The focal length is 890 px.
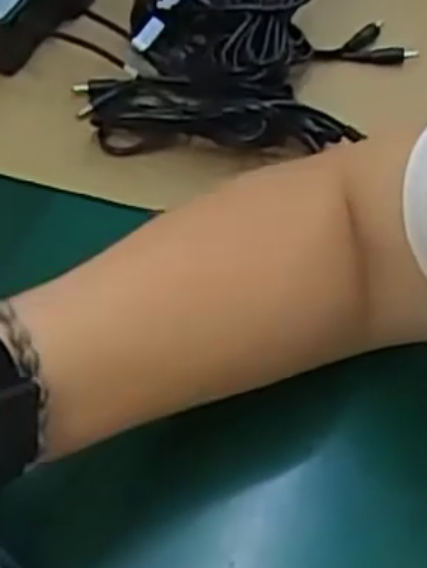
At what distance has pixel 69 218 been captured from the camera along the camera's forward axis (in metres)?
0.462

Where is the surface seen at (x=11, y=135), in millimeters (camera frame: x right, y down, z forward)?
(-103, -75, 476)

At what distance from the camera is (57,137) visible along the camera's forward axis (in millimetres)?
478

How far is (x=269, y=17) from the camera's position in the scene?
0.473 metres

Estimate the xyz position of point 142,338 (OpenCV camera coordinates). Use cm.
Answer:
(-2.3, 1.8, 29.2)

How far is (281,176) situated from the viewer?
1.159 feet

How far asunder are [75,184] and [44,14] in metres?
0.099

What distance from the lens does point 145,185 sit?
461 mm

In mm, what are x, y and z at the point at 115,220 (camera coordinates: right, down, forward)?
(-49, -31, 455)

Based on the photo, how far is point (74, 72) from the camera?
1.607ft

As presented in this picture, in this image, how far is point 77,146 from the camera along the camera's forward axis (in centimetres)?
47.6

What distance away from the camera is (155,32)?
0.478m

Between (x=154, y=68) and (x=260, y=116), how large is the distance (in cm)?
7.0

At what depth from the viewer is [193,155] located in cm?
47.1

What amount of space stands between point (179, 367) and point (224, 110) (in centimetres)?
18.9
